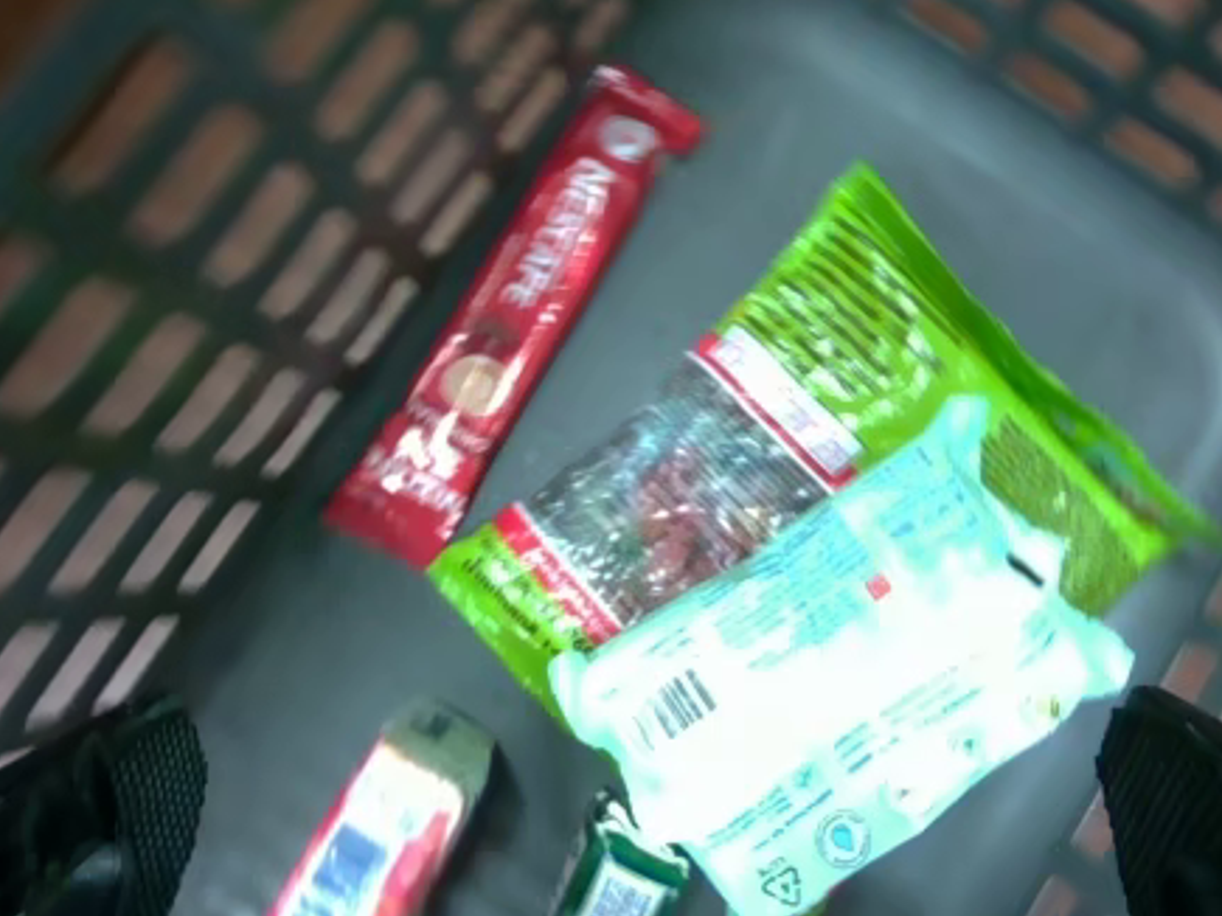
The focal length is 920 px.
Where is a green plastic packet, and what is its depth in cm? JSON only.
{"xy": [858, 338], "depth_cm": 25.1}
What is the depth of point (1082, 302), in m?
0.276
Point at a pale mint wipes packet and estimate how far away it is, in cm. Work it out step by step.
Pixel: (813, 698)
Edges: (638, 812), (1056, 538)
Size in the image = √((1056 - 638)² + (812 - 538)²) = 500 px
Actual size ≈ 12.3 cm
Distance from the camera = focal length × actual size / size in the image = 920 × 12.3 / 500 = 22.6 cm
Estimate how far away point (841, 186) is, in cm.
26.0
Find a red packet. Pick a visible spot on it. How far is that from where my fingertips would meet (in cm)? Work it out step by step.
Where the fingertips would meet: pixel (647, 738), depth ≈ 9.5 cm
Red packet: pixel (403, 498), depth ≈ 25.6 cm
Ahead = object depth - fingertip depth = 25.6 - 9.5 = 16.1 cm
Right of the fingertips ≈ -7.0 cm
Down from the fingertips ≈ -1.0 cm
Total distance = √(ahead² + right² + down²) = √(16.1² + (-7.0)² + (-1.0)²) = 17.6 cm
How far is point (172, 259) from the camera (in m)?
0.160
